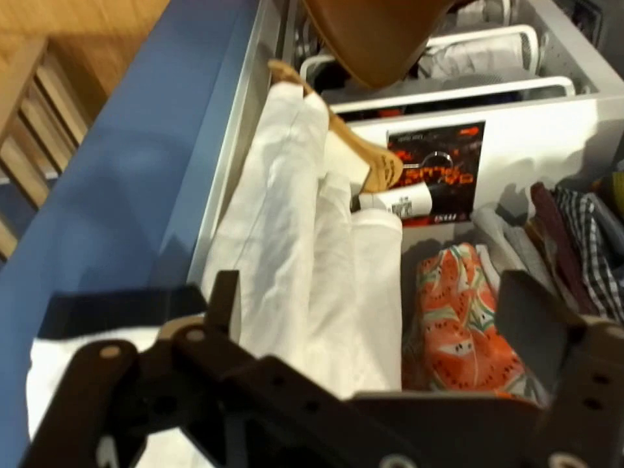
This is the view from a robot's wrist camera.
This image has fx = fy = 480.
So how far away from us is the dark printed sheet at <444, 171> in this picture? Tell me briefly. Estimated at 81.9 cm.
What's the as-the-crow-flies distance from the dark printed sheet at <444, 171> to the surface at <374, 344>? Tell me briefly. Looks like 37.0 cm.
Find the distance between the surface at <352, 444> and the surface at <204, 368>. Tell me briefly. roughly 4.2 cm
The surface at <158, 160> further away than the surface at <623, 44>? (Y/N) N
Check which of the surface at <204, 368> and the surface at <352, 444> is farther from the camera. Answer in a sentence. The surface at <204, 368> is more distant.
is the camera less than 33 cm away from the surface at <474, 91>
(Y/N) N
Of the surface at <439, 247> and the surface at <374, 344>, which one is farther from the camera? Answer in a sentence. That's the surface at <439, 247>.
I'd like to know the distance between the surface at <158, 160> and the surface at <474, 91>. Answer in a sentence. It comes to 55.0 cm.
